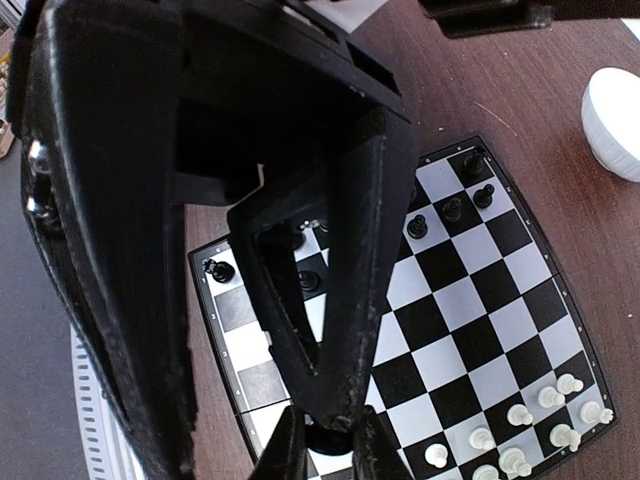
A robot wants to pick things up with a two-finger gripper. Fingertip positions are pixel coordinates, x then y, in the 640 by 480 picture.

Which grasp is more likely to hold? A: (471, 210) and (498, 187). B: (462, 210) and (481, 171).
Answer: A

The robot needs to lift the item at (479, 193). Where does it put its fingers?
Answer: [[480, 215], [487, 179]]

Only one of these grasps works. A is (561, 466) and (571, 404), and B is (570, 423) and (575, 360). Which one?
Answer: A

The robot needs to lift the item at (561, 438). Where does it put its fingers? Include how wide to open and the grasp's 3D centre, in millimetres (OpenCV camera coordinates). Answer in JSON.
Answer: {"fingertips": [[534, 451], [587, 418]], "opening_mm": 50, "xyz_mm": [173, 144, 176]}

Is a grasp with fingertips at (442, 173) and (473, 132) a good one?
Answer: No

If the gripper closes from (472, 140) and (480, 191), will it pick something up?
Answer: No

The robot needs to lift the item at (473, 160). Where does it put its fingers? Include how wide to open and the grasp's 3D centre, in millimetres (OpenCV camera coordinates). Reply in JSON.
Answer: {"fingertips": [[449, 177], [495, 147]], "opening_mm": 55, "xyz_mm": [123, -63, 260]}

